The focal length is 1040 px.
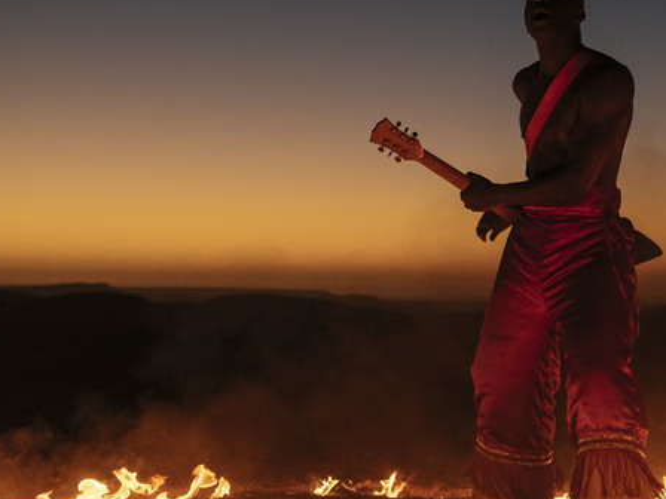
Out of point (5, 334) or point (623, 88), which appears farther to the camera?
point (5, 334)

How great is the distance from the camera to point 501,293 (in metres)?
5.09

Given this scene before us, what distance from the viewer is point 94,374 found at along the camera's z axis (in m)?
20.1

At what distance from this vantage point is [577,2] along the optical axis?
5.01m

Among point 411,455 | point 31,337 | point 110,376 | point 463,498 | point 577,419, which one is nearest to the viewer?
point 577,419

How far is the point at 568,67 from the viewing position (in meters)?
4.93

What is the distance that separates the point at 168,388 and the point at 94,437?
581cm

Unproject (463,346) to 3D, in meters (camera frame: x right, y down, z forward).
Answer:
(2.97, 2.22, 23.41)

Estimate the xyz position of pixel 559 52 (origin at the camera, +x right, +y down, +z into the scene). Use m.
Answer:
(1.11, -0.97, 5.04)

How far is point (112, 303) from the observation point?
111 feet

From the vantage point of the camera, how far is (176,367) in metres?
21.5

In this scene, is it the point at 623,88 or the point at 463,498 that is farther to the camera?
the point at 463,498

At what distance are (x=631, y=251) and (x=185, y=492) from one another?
4468 millimetres

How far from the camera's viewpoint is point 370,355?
21.6 m

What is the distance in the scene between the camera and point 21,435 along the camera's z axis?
1274 centimetres

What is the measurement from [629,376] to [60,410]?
1225 centimetres

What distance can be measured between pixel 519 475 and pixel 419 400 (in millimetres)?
12016

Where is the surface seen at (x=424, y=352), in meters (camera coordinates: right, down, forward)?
(1.99, 2.24, 22.38)

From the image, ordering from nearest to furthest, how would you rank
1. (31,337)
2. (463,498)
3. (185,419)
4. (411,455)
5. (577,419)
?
(577,419) → (463,498) → (411,455) → (185,419) → (31,337)

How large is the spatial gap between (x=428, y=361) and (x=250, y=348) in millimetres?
4140

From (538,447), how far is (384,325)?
21470 millimetres

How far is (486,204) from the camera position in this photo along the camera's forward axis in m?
4.84

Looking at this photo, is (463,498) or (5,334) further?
(5,334)
